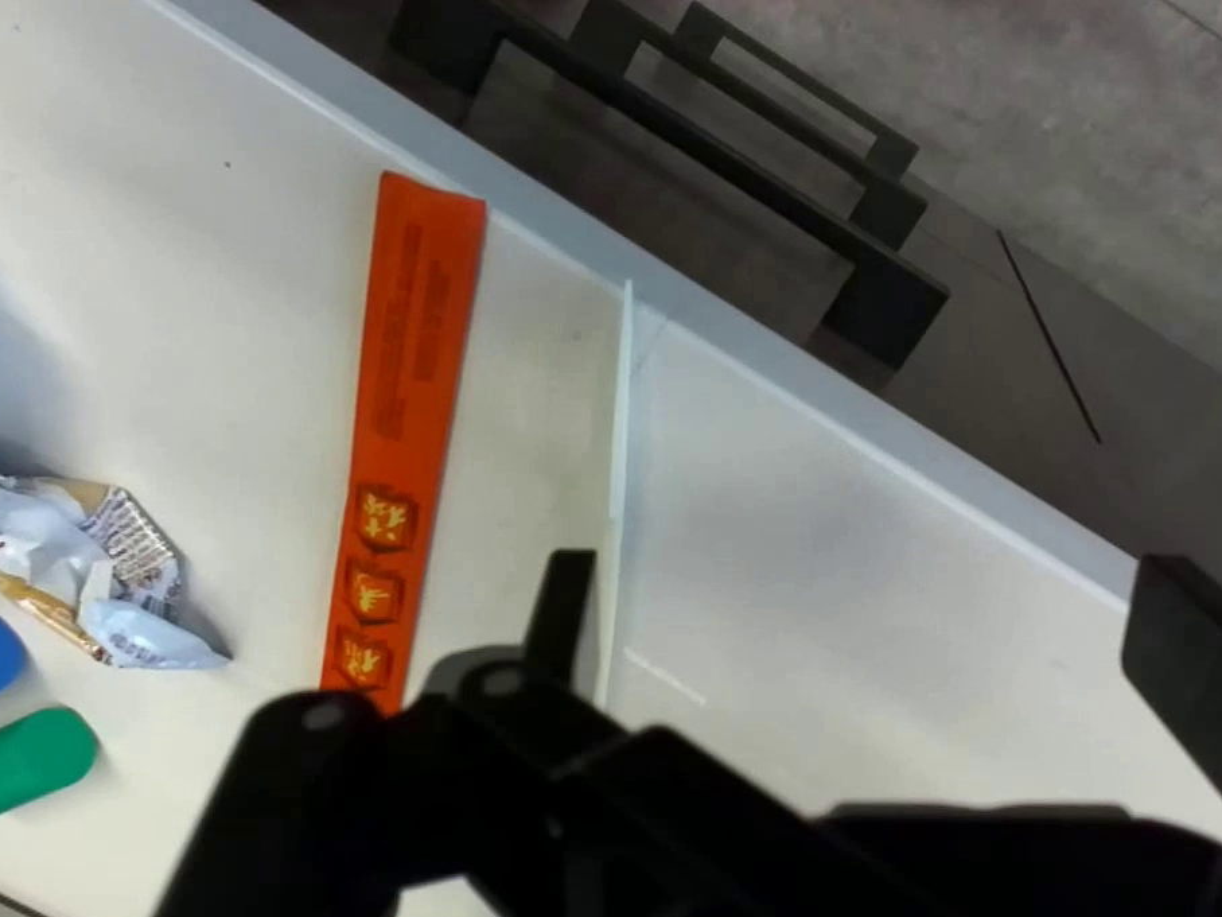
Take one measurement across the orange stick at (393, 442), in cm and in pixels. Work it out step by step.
Actual size ≈ 2.8 cm
Edge pixels: (354, 438), (447, 449)
Size in the image = √((447 - 354)² + (449 - 438)²) = 94 px
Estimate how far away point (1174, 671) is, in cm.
14.6
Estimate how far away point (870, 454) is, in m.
0.26
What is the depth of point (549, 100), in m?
0.38
